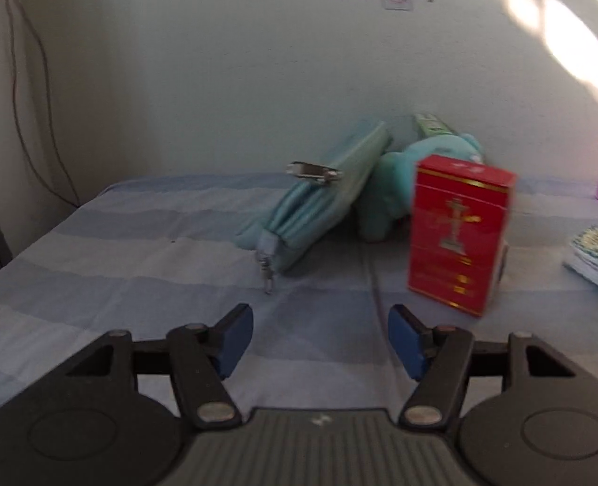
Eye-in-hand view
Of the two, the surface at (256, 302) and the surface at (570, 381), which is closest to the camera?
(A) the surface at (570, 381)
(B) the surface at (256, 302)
A
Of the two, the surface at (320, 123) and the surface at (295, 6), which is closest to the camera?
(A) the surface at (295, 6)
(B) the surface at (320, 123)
A
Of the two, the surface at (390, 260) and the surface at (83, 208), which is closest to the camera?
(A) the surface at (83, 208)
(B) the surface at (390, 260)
B
